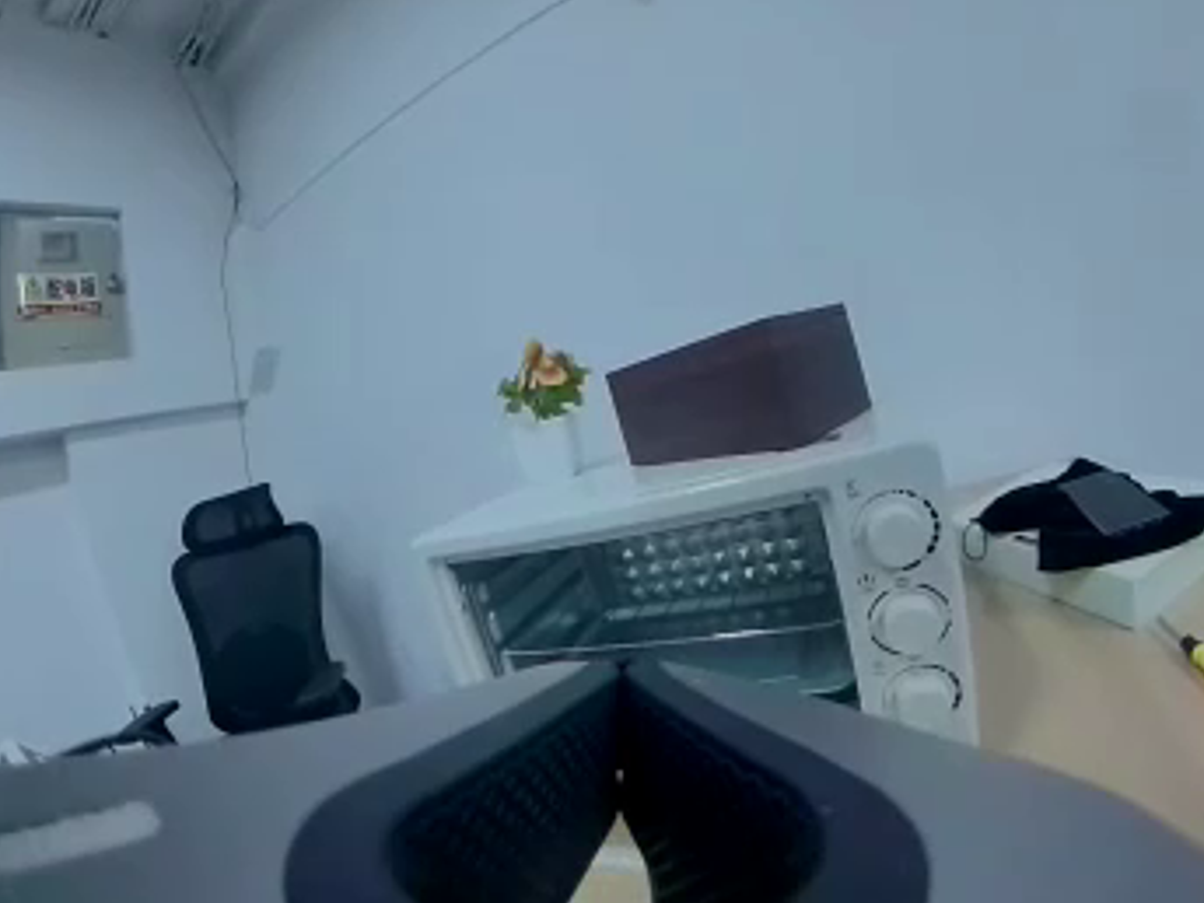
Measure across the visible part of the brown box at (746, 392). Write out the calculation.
Physical size ~ 22.0 cm
Edge pixels: (622, 423), (860, 364)
Apparent size = sqrt((860 - 622)**2 + (423 - 364)**2) = 245 px
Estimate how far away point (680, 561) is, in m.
0.618
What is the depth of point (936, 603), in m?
0.301
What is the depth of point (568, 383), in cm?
57.1
